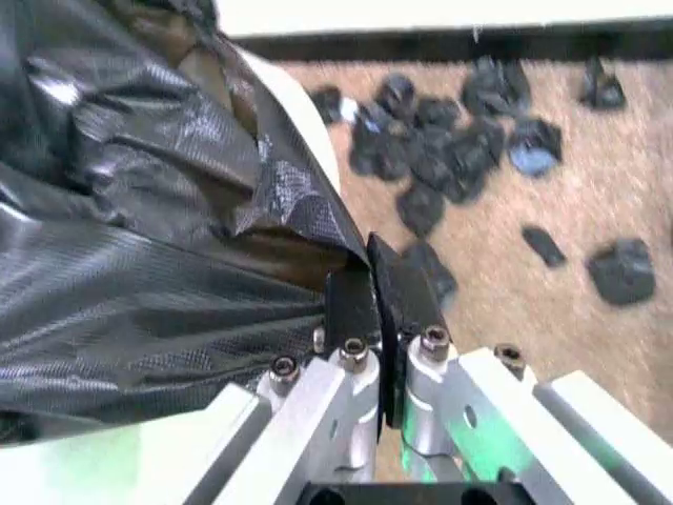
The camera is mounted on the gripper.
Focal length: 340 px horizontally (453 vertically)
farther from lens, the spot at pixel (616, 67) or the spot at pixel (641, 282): the spot at pixel (616, 67)
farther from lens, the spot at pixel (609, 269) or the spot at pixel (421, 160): the spot at pixel (421, 160)
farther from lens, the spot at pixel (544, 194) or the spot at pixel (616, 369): the spot at pixel (544, 194)
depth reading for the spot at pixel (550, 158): 439 millimeters
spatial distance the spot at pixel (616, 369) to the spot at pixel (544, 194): 172 millimeters
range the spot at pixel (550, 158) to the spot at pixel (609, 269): 123 millimeters
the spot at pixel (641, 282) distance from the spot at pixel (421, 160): 282 millimeters
